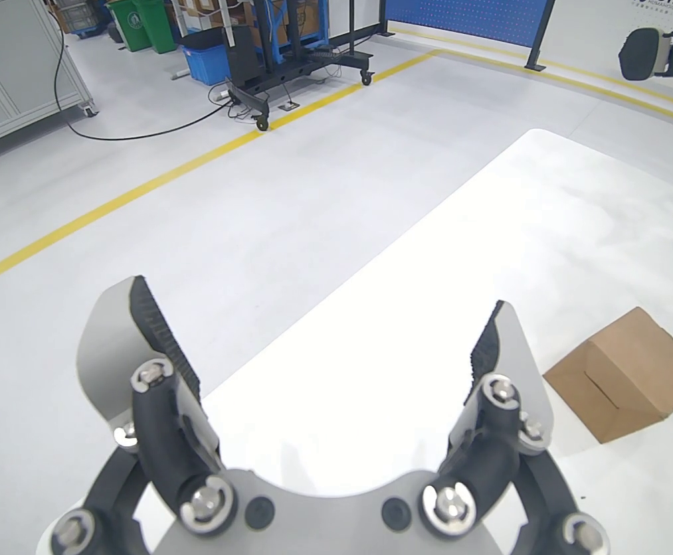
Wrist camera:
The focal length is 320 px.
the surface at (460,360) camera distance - 14 in.
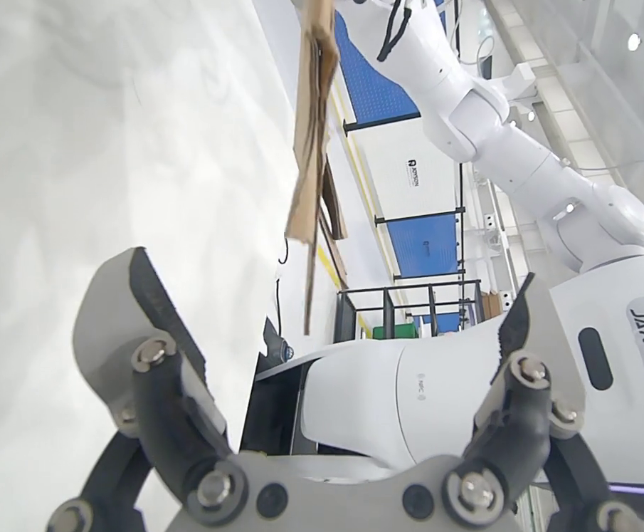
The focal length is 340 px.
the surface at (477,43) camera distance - 188 in.
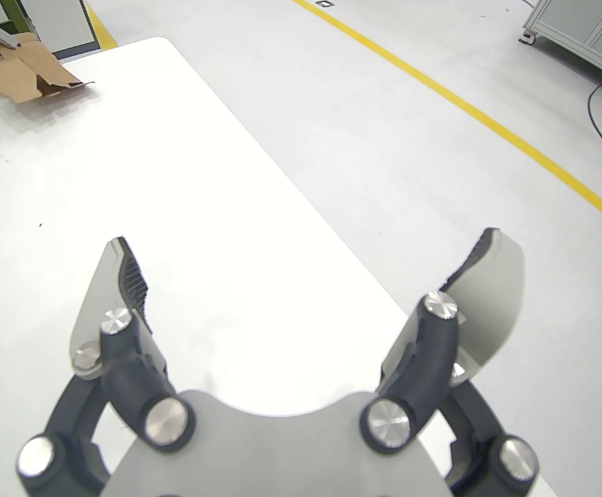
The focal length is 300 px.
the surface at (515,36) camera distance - 86 in.
